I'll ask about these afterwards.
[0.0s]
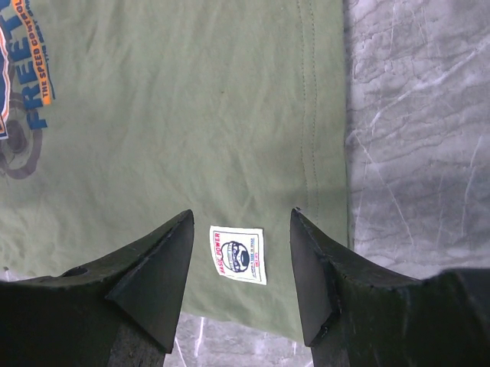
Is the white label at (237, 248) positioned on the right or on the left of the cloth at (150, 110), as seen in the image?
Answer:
right
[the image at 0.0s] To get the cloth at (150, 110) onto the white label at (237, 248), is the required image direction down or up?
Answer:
down
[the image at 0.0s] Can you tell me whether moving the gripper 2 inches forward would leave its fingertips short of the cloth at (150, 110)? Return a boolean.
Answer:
true
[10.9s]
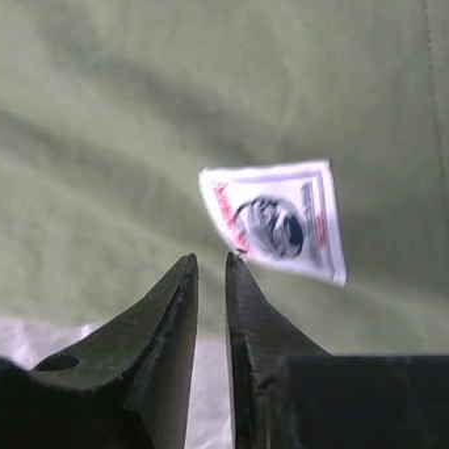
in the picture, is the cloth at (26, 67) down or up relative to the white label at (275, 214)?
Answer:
up
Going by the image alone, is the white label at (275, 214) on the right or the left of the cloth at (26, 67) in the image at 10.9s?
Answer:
right
